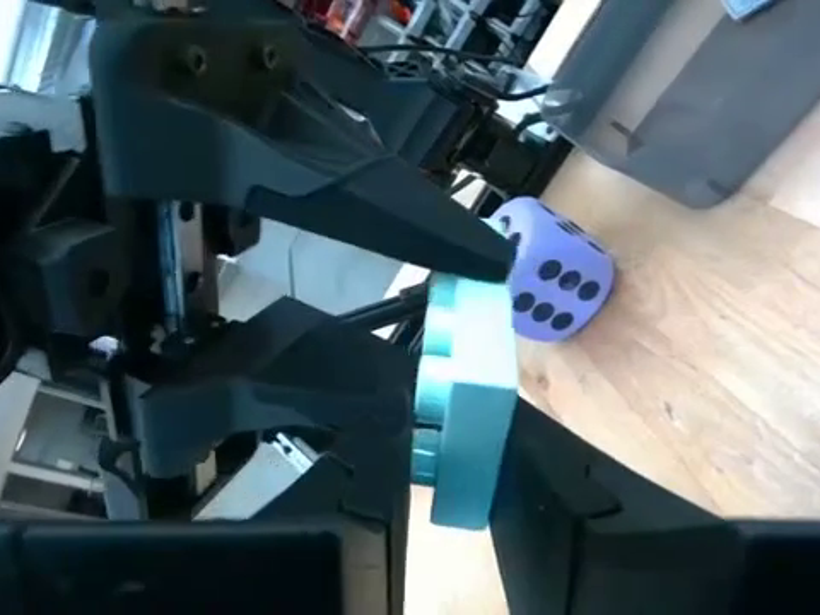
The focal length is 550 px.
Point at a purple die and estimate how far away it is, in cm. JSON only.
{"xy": [562, 272], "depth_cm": 37.5}
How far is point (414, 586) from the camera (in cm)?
47.8
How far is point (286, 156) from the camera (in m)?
0.105
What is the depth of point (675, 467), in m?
0.309
